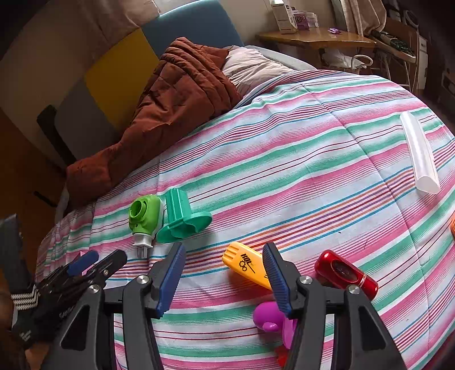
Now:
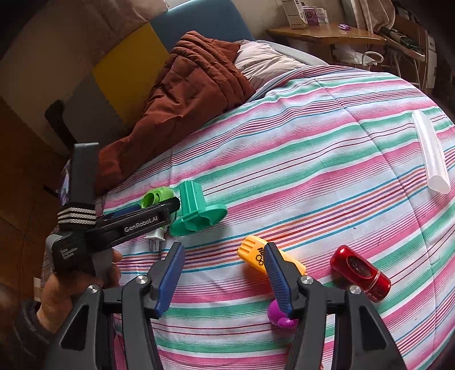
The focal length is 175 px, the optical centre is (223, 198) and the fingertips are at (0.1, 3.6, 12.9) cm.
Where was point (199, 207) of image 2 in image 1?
[184, 214]
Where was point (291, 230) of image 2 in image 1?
[274, 236]
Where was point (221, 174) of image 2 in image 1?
[206, 181]
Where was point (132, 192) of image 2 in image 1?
[121, 199]
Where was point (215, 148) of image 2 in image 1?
[201, 156]
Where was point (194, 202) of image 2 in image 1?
[180, 210]
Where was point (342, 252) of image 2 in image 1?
[326, 256]
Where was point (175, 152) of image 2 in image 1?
[162, 159]
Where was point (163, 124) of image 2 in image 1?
[150, 132]
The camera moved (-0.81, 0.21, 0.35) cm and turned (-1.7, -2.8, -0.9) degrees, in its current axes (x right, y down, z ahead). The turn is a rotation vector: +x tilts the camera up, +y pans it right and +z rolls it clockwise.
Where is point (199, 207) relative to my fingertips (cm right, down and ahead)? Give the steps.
Match in image 1: (184, 214)
Lens distortion: small
Corrected for the turn = (184, 214) rotated by (1.7, 2.8, 0.9) degrees = (193, 208)
Shift in x = 193 − 199 = -6 px, too small to triangulate
Estimated depth ≈ 19.8 cm
Right of the camera = (x − centre x) × depth ÷ focal length = (199 − 223) × 19.8 ÷ 175 = -2.7 cm
Down from the camera = (y − centre y) × depth ÷ focal length = (207 − 198) × 19.8 ÷ 175 = 1.0 cm
From the fingertips = (right, down, depth) − fingertips = (-2.7, 1.0, 19.8) − (0.1, 3.6, 12.9) = (-2.8, -2.6, 6.9) cm
Would the fingertips close on that exact spot? no
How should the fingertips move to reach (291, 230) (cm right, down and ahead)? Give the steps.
Match in image 1: (274, 236)
Lens distortion: small
Corrected for the turn = (274, 236) rotated by (1.7, 2.8, 0.9) degrees = (283, 232)
Shift in x = 283 − 291 = -8 px, too small to triangulate
Estimated depth ≈ 17.3 cm
Right of the camera ≈ 7.1 cm
Down from the camera ≈ 3.4 cm
From the fingertips = (right, down, depth) − fingertips = (7.1, 3.4, 17.3) − (0.1, 3.6, 12.9) = (7.0, -0.2, 4.4) cm
Would the fingertips close on that exact spot? no
